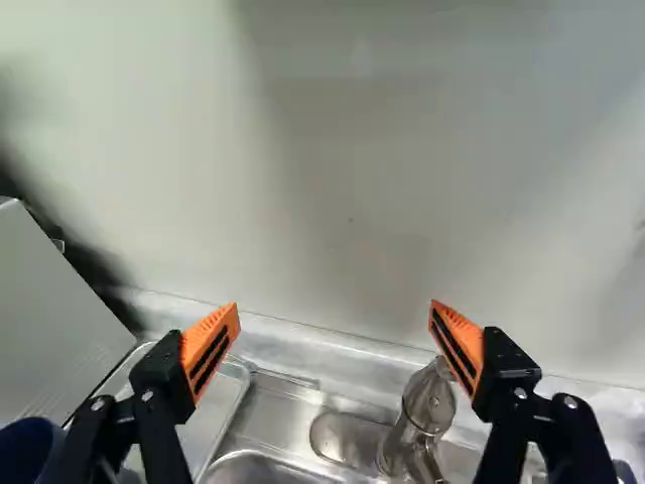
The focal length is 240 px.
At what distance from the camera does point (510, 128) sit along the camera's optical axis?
172 mm

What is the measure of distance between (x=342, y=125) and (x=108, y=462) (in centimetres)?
23.8

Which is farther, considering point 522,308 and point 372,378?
point 372,378

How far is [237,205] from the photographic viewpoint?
278 millimetres

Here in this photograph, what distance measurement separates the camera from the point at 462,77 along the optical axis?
0.161 metres

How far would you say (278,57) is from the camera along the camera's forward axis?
0.595 ft

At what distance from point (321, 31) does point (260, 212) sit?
17.2 cm

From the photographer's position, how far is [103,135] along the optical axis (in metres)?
0.266

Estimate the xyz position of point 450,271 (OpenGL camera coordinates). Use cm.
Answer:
(12.9, -2.2, -26.1)

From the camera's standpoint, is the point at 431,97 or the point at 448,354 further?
the point at 431,97

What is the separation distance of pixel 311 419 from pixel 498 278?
329 mm

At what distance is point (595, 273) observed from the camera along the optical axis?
0.729ft

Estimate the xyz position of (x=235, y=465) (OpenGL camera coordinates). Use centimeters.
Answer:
(-13.6, -30.1, -33.5)

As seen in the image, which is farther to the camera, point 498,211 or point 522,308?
point 522,308

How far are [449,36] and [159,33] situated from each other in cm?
22.3

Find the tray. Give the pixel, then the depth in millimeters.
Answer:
[217, 400], 390 millimeters

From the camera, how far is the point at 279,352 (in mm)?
409

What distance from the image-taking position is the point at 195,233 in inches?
12.86
